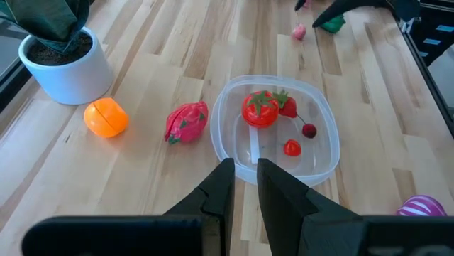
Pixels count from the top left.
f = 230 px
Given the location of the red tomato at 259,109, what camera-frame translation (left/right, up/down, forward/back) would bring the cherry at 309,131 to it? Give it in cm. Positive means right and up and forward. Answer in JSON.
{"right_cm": -8.1, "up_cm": 3.2, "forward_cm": -2.1}

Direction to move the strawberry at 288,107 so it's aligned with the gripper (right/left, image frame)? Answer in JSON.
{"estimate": "left"}

